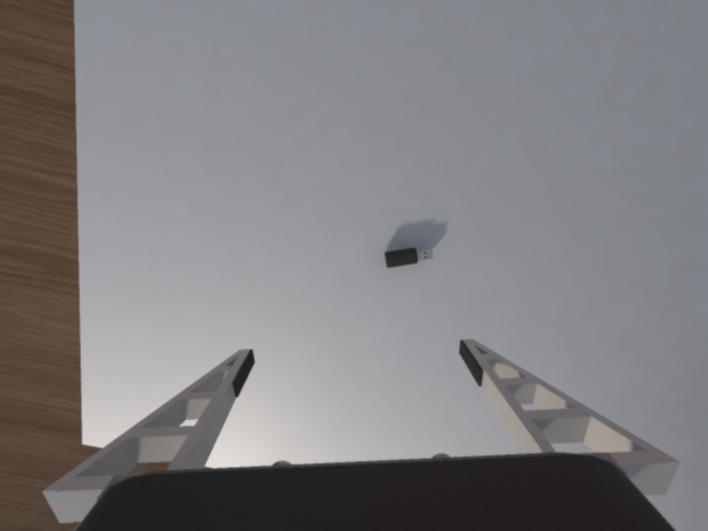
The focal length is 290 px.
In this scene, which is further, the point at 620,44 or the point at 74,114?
the point at 74,114

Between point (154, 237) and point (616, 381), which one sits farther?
point (616, 381)

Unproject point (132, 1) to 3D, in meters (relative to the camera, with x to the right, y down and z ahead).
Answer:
(-0.140, -0.167, 0.181)

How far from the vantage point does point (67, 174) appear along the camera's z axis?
0.822 meters

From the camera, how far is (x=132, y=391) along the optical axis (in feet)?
0.871

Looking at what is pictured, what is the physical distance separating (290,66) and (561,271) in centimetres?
25.8

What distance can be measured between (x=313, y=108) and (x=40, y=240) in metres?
1.151

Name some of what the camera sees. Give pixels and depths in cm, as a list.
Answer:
- plug (407, 257): 21.7 cm

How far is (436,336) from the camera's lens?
25.1 centimetres

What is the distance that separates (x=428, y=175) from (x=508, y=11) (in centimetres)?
11.0

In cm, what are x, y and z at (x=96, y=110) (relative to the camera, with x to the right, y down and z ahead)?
(-17.9, -10.8, 19.9)

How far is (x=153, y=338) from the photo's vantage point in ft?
0.819

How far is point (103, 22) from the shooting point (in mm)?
184

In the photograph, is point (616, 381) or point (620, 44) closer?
point (620, 44)

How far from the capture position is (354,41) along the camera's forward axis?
18.8 centimetres

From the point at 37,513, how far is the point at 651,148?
2.167m

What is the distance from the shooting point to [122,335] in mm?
249

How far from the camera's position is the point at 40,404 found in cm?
105.0
